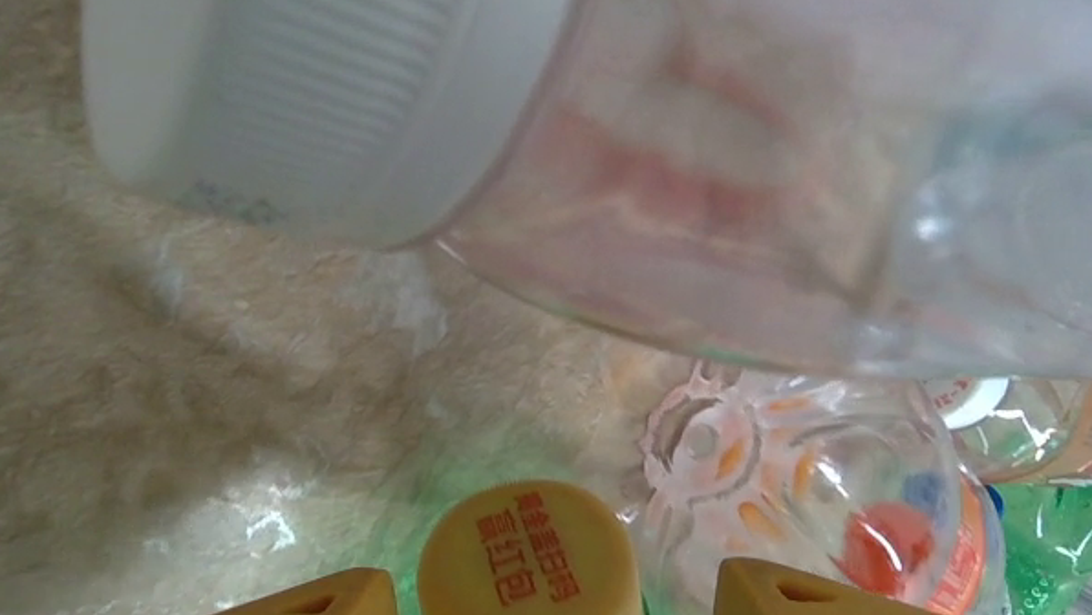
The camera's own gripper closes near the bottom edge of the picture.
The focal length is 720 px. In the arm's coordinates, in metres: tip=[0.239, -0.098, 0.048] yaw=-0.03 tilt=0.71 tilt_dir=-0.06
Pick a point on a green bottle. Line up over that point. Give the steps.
Green bottle: at (527, 601)
Going straight down, the gripper lands at: (413, 466)
Error right in the picture ≈ -0.006 m (as if seen from straight overhead; perspective puts the point's pixel right of the landing spot)
Error up in the picture ≈ 0.007 m (as if seen from straight overhead; perspective puts the point's pixel below the landing spot)
Picture right, in the arm's axes = (cos(yaw), sin(yaw)) = (cos(-0.03), sin(-0.03)) = (1.000, -0.030)
Picture up, in the arm's axes = (-sin(yaw), cos(yaw)) = (0.030, 1.000)
Move = error right × picture right + error up × picture up = -0.006 × (1.000, -0.030) + 0.007 × (0.030, 1.000) = (-0.006, 0.007) m
New position = tip + move = (0.239, -0.098) + (-0.006, 0.007) = (0.233, -0.091) m
Distance to move = √((-0.006)² + 0.007²) = 0.009 m
Lined up to begin with (within 0.02 m)? 0.009 < 0.02, so yes
